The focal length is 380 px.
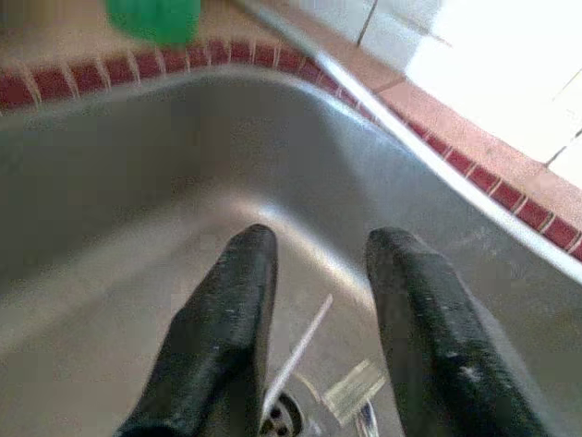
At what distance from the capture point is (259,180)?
347mm

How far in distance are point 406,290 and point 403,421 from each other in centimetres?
2.4

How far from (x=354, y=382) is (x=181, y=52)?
0.913ft

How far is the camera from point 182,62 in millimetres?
254

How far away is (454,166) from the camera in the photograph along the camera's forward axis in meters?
0.256

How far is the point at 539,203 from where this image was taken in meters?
0.256

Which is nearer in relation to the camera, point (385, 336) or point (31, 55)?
point (385, 336)

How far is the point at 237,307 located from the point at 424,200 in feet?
0.769

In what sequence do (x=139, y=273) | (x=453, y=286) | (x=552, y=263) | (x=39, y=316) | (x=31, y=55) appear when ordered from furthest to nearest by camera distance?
1. (x=139, y=273)
2. (x=39, y=316)
3. (x=552, y=263)
4. (x=31, y=55)
5. (x=453, y=286)

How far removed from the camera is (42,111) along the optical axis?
0.200 meters

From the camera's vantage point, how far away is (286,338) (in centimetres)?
30.5

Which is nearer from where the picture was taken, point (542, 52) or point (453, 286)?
point (453, 286)

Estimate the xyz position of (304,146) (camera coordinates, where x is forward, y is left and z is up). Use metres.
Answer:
(0.312, -0.011, 0.061)

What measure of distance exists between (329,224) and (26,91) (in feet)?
0.781

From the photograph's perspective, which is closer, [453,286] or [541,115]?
[453,286]

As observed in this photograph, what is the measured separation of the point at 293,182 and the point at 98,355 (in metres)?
0.203

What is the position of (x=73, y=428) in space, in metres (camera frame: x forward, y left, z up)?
(0.234, 0.137, -0.132)

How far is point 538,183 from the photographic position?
0.891 ft

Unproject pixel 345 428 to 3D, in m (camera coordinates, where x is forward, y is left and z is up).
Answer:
(0.273, -0.039, -0.154)

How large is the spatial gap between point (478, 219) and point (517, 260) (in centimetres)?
3.6

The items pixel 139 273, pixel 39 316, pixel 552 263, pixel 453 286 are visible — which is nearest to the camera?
pixel 453 286

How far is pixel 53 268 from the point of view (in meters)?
0.267

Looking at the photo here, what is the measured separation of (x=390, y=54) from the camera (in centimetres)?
32.4
